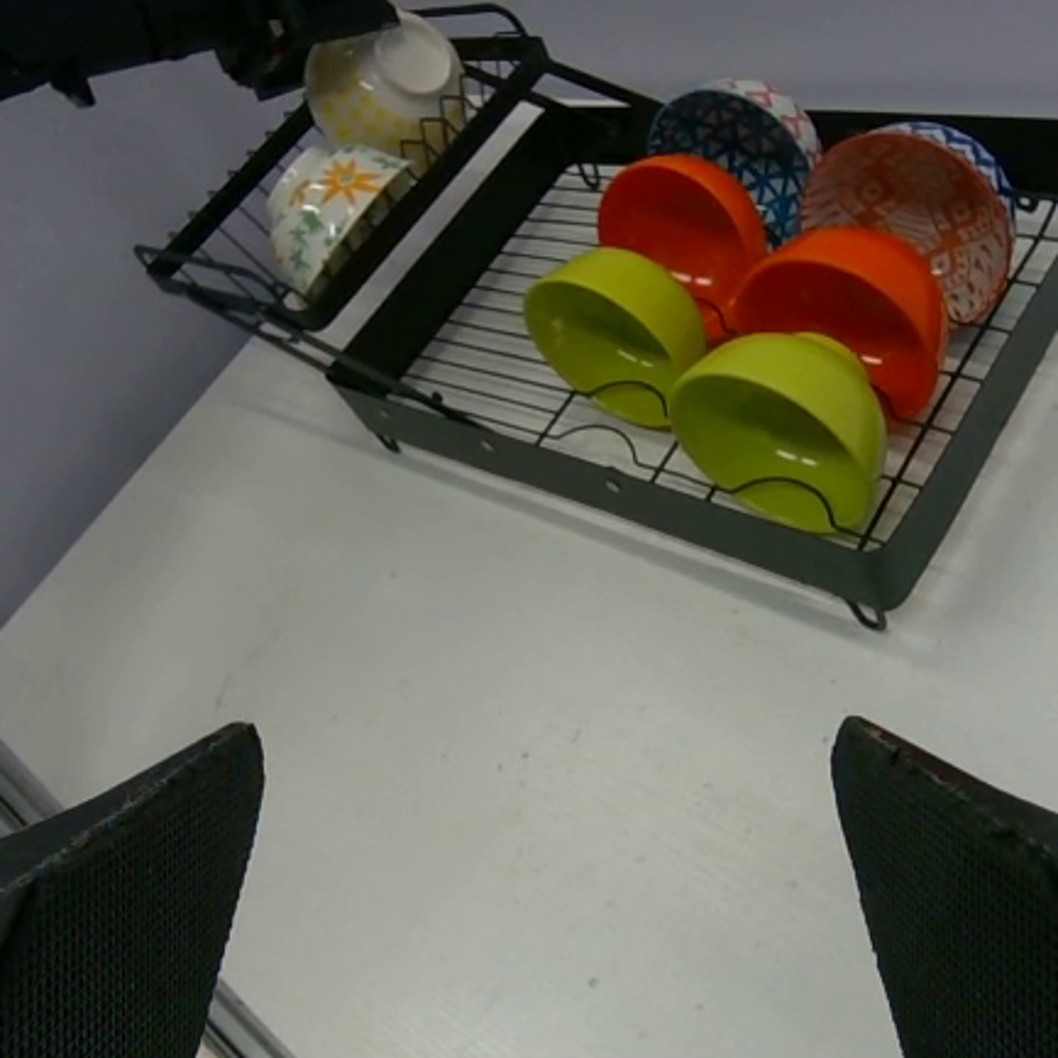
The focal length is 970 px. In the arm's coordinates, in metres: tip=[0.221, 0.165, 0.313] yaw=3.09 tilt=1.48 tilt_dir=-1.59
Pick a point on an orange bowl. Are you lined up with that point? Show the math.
Orange bowl: at (856, 287)
Spot straight below the gripper: (858, 1039)
Error right in the image: about 0.067 m
Error up in the image: about 0.303 m
Image right, in the arm's axes = (cos(yaw), sin(yaw)) = (cos(3.09), sin(3.09)) = (-0.999, 0.052)
Image up, in the arm's axes = (-sin(yaw), cos(yaw)) = (-0.052, -0.999)
Move = error right * image right + error up * image up = 0.067 * (-0.999, 0.052) + 0.303 * (-0.052, -0.999) = (-0.083, -0.299) m
New position = tip + move = (0.221, 0.165) + (-0.083, -0.299) = (0.138, -0.134) m
Distance to move = sqrt((-0.083)^2 + (-0.299)^2) = 0.310 m
Lined up (within 0.02 m)? 0.310 >= 0.02, so no
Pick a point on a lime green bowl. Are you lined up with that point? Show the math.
Lime green bowl: at (795, 465)
Spot straight below the gripper: (858, 1039)
Error right in the image: about 0.019 m (measured in the arm's xy plane; from this camera angle, the point appears left of the landing spot)
Error up in the image: about 0.264 m
Image right, in the arm's axes = (cos(yaw), sin(yaw)) = (cos(3.09), sin(3.09)) = (-0.999, 0.052)
Image up, in the arm's axes = (-sin(yaw), cos(yaw)) = (-0.052, -0.999)
Move = error right * image right + error up * image up = 0.019 * (-0.999, 0.052) + 0.264 * (-0.052, -0.999) = (-0.033, -0.263) m
New position = tip + move = (0.221, 0.165) + (-0.033, -0.263) = (0.188, -0.098) m
Distance to move = sqrt((-0.033)^2 + (-0.263)^2) = 0.265 m
Lined up (within 0.02 m)? 0.265 >= 0.02, so no
